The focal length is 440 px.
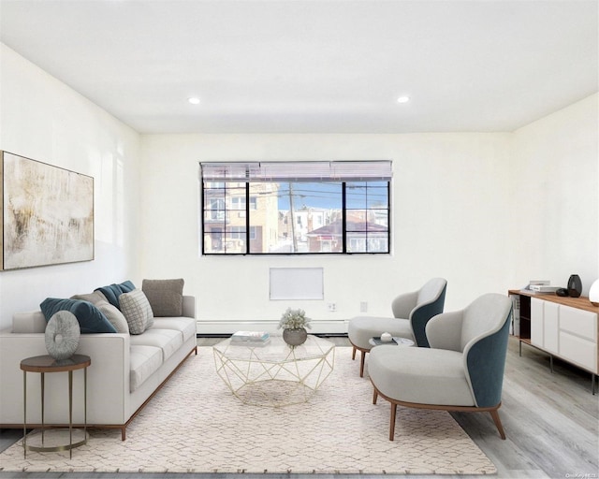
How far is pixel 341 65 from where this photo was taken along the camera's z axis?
139 inches

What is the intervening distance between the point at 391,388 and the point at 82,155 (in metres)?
3.52

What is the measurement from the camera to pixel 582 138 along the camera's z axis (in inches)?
175

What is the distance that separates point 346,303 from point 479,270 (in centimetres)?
183

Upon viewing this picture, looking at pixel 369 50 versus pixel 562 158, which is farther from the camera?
pixel 562 158

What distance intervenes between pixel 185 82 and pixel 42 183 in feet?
4.82

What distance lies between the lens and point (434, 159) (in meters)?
5.91

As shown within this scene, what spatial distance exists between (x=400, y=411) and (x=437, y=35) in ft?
8.78

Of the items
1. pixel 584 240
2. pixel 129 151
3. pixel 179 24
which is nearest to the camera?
pixel 179 24

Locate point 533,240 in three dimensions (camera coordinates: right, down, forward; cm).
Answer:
(285, 2, 536)

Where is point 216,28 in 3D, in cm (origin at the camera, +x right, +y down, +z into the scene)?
(-55, -139, 291)

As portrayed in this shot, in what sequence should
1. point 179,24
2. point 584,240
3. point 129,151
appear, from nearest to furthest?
point 179,24
point 584,240
point 129,151

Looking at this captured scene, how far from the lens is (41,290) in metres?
3.56

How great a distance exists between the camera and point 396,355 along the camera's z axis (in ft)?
9.99

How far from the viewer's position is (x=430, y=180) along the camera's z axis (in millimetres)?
5910

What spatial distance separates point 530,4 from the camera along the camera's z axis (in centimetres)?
262

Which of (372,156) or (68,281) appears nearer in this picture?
(68,281)

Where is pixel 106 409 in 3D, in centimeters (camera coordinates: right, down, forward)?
(-122, 107, 278)

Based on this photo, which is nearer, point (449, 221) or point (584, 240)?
point (584, 240)

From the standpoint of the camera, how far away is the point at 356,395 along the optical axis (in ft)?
11.7

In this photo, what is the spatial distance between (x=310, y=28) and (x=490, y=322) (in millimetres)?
2288

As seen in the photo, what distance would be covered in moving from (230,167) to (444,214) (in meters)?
2.93

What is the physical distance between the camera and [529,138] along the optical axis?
5.45 metres
